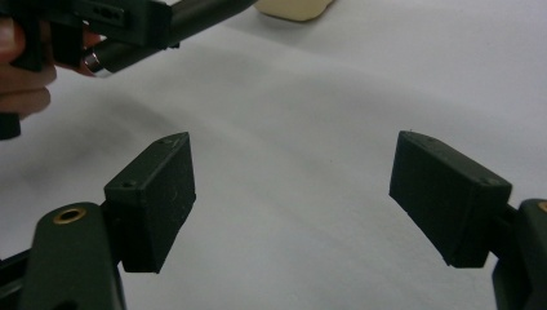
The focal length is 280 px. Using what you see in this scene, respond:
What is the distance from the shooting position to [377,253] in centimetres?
15.8

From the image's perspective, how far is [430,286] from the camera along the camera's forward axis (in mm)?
144

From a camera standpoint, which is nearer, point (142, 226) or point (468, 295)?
point (142, 226)

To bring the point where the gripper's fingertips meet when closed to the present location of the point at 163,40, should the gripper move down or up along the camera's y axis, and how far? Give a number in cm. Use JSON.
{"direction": "up", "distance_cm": 6.8}

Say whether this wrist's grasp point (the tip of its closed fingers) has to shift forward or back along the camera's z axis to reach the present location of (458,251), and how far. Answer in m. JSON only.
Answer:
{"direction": "back", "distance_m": 0.041}

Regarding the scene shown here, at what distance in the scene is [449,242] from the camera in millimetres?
73

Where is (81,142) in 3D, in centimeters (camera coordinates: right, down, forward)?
(-17.7, -1.1, 25.8)

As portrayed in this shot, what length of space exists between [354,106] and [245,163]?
0.093 metres

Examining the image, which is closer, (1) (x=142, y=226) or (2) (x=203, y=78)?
(1) (x=142, y=226)

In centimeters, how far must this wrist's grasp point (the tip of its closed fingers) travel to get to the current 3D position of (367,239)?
8.1

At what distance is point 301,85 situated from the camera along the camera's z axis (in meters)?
0.238

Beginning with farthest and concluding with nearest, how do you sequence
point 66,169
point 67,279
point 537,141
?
point 66,169 > point 537,141 > point 67,279

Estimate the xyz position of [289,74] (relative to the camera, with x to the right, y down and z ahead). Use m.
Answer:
(0.015, -0.071, 0.248)

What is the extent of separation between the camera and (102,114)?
10.74 inches

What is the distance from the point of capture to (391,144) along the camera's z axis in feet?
0.630

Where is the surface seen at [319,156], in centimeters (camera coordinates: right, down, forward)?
(3.3, 0.2, 19.9)

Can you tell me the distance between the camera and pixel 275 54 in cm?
26.5

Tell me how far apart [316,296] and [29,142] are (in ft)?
0.993

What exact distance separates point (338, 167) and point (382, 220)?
1.74 inches

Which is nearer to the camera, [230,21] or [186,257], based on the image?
[186,257]

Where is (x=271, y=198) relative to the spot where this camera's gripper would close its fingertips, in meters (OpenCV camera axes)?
(-0.010, 0.023, 0.077)

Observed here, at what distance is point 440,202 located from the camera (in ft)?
0.249

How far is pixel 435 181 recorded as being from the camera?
78 mm

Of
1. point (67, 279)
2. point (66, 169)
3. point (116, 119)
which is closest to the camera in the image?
point (67, 279)

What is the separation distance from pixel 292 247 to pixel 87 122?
23.5 centimetres

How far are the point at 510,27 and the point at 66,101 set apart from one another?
16.47 inches

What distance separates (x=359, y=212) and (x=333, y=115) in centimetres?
7.8
